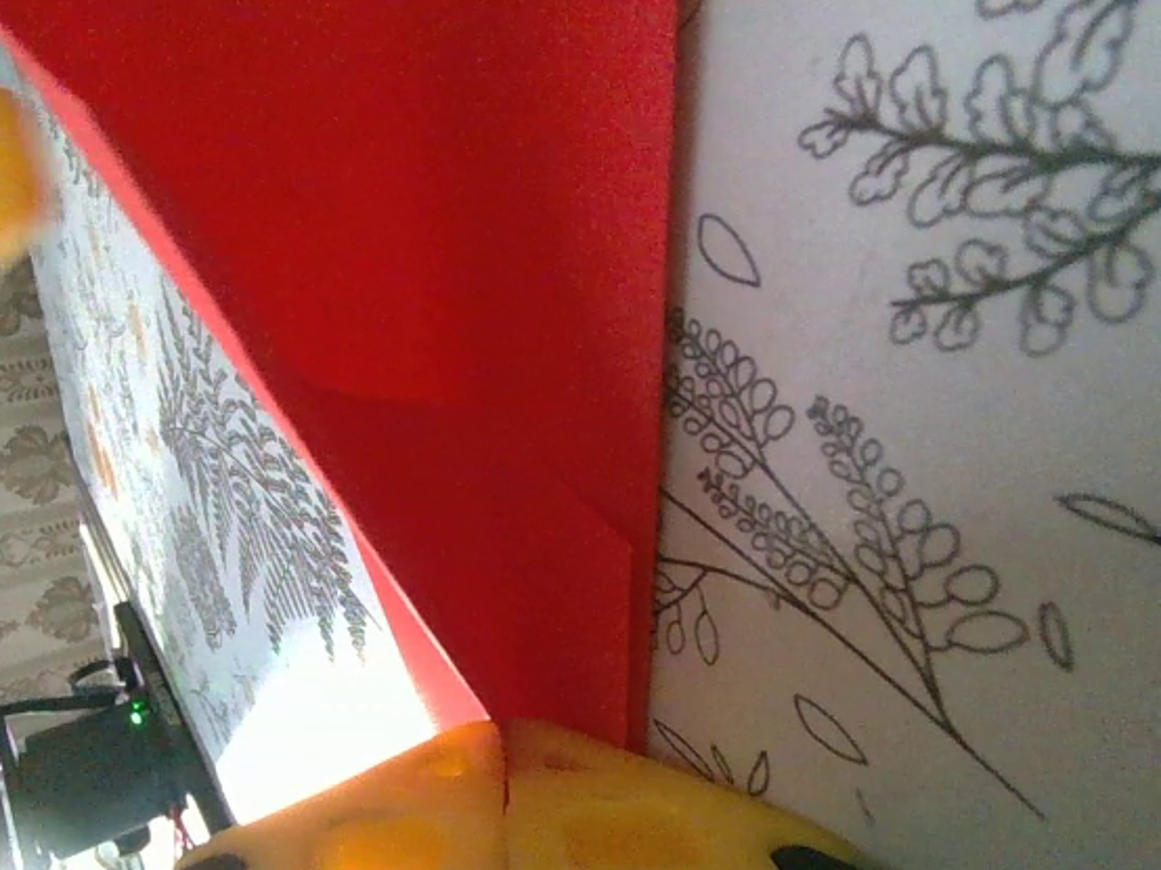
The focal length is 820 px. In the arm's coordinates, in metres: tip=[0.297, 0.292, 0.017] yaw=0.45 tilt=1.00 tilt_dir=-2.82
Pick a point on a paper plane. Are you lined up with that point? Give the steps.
Paper plane: at (451, 261)
Where the gripper would land if it went straight down: (558, 735)
Gap right in the image ≈ -0.002 m
Gap up in the image ≈ 0.055 m
Image right, in the arm's axes = (cos(yaw), sin(yaw)) = (cos(0.45), sin(0.45)) = (0.900, 0.435)
Image up, in the arm's axes = (-sin(yaw), cos(yaw)) = (-0.435, 0.900)
Move = gap right × image right + gap up × image up = -0.002 × (0.900, 0.435) + 0.055 × (-0.435, 0.900) = (-0.026, 0.049) m
New position = tip + move = (0.297, 0.292) + (-0.026, 0.049) = (0.271, 0.341) m
Distance to move = √((-0.026)² + 0.049²) = 0.055 m
Lined up (within 0.02 m)? 0.055 ≥ 0.02, so no
